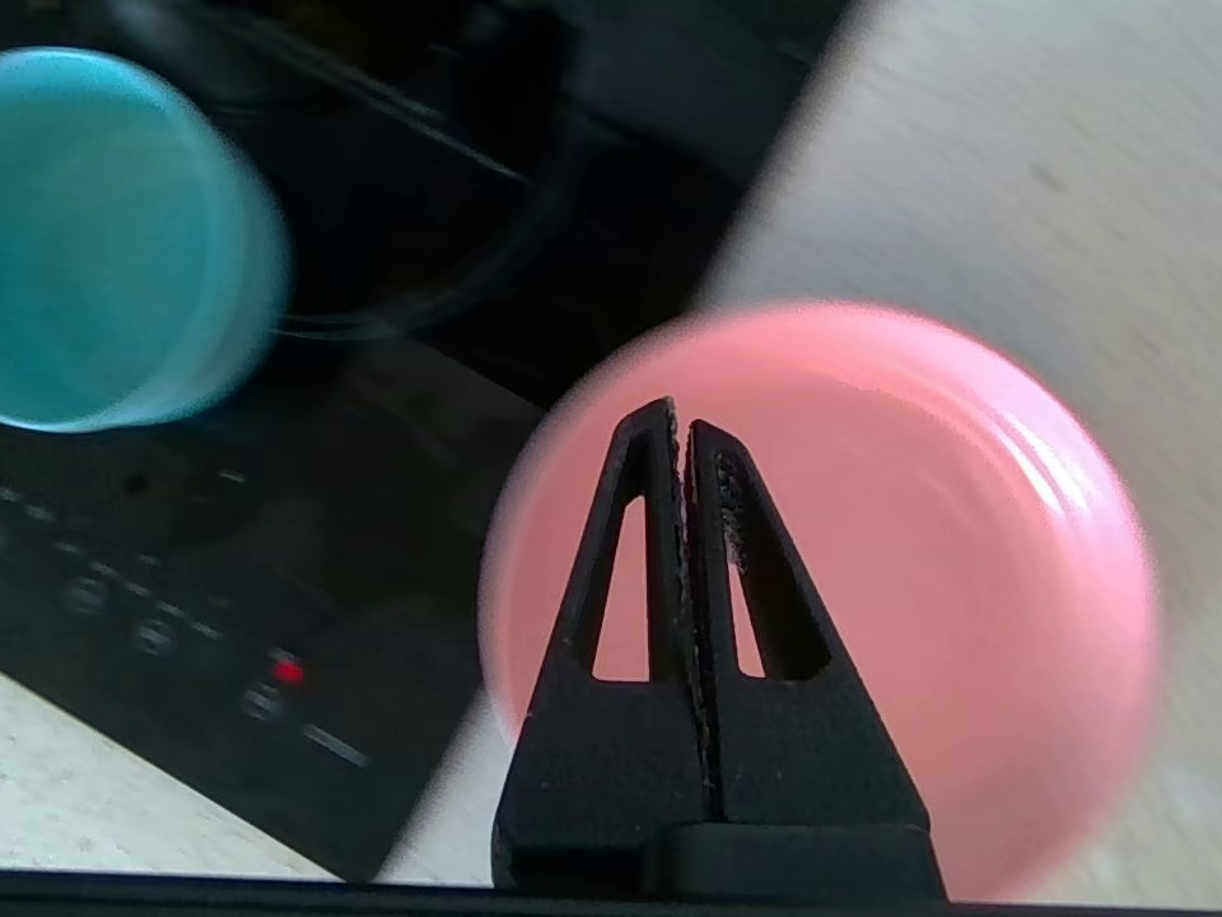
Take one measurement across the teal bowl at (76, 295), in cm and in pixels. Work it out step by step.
Physical size ≈ 11.9 cm
Edges: (76, 50), (76, 431)
Apparent size = 431 − 50 = 381 px
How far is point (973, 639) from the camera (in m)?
0.273
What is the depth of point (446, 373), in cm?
29.4
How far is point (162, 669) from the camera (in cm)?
31.2
